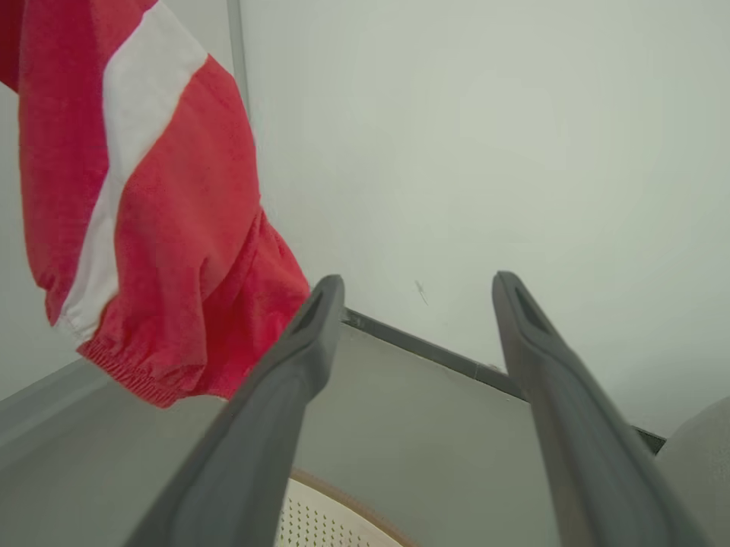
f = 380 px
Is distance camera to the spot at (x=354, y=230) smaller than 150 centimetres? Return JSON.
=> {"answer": true}
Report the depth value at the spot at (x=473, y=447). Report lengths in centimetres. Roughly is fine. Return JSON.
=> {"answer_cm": 73}
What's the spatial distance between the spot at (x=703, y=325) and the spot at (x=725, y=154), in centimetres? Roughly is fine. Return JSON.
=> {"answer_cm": 26}
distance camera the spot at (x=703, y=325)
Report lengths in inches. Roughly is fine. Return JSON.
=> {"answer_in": 21}
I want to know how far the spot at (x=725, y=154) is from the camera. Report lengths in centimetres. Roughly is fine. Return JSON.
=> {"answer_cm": 46}
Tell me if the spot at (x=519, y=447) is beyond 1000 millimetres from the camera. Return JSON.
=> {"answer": false}
